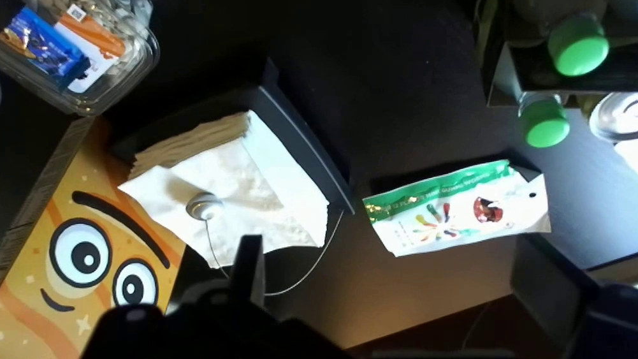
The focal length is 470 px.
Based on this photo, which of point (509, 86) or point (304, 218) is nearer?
point (509, 86)

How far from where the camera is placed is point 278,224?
1.666 feet

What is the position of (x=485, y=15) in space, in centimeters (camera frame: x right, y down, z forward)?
(12.5, -12.3, 36.1)

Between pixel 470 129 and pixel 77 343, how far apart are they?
0.459 m

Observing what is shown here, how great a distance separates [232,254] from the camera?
54.4cm

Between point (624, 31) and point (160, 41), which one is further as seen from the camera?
point (160, 41)

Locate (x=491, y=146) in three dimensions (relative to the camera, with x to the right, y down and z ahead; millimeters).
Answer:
(200, -37, 553)

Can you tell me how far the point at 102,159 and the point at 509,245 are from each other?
22.10 inches

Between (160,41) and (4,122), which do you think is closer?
(160,41)

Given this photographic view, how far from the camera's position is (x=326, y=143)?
22.52 inches

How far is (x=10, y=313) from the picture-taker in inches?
14.90

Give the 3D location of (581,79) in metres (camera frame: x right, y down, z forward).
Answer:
(0.146, -0.056, 0.268)

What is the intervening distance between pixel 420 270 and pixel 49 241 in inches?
21.51

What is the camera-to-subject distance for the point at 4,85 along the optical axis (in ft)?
1.634

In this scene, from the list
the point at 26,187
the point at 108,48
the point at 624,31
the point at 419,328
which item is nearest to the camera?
the point at 624,31

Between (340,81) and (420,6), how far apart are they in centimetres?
11.1

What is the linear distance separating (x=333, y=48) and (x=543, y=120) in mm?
242

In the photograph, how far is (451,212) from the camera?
0.603 metres

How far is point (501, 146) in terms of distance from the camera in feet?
1.801

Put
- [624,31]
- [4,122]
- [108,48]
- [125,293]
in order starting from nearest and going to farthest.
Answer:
[624,31]
[108,48]
[125,293]
[4,122]

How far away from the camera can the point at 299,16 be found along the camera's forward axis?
1.457 feet

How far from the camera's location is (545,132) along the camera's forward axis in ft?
0.933

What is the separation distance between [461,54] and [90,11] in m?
0.333
